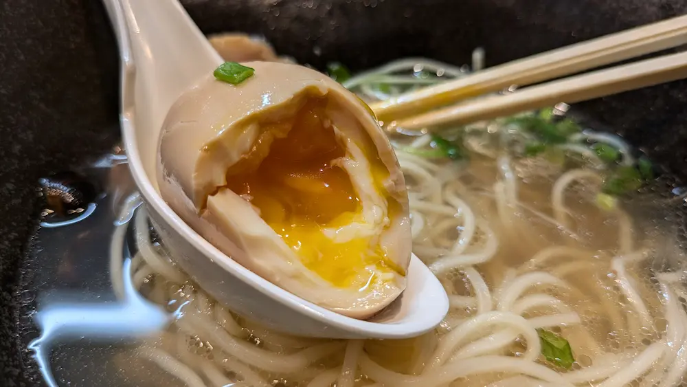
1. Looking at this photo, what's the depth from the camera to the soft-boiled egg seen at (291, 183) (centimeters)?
13.5 centimeters
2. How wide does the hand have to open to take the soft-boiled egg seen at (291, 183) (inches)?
1.4 inches
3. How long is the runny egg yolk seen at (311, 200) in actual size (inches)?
1.3 inches
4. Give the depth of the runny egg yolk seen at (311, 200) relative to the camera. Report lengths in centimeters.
13.4 centimeters
